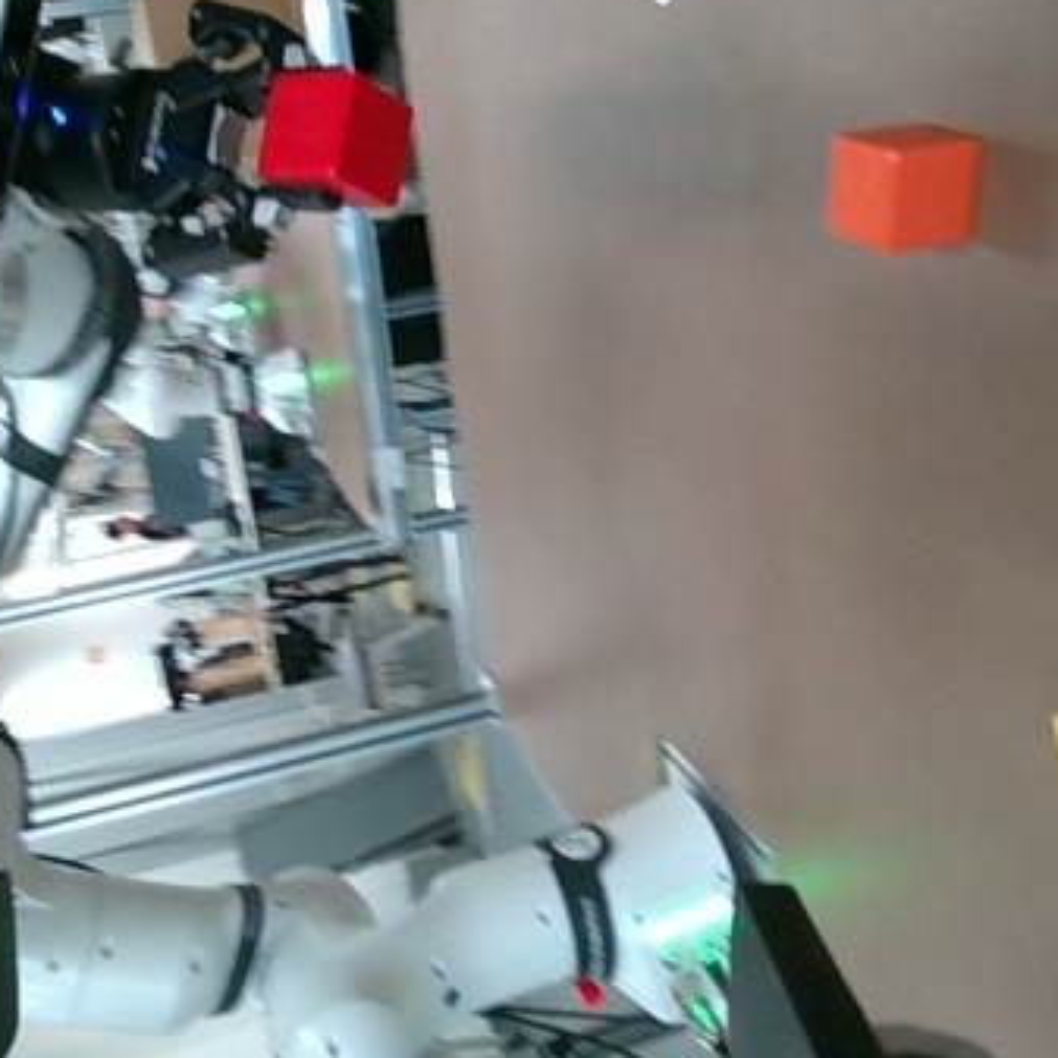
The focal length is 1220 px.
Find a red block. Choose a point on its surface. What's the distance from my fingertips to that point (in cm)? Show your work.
Where the fingertips would meet: pixel (383, 905), depth ≈ 16.4 cm
Red block: pixel (340, 130), depth ≈ 54.2 cm
Forward = object depth - fingertip depth = 54.2 - 16.4 = 37.8 cm
Right of the fingertips ≈ -4.4 cm
Down from the fingertips ≈ -20.9 cm
Total distance = sqrt(forward^2 + right^2 + down^2) = sqrt(37.8^2 + (-4.4)^2 + (-20.9)^2) = 43.4 cm
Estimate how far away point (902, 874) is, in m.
0.765
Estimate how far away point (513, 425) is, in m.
1.371
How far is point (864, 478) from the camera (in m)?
0.716
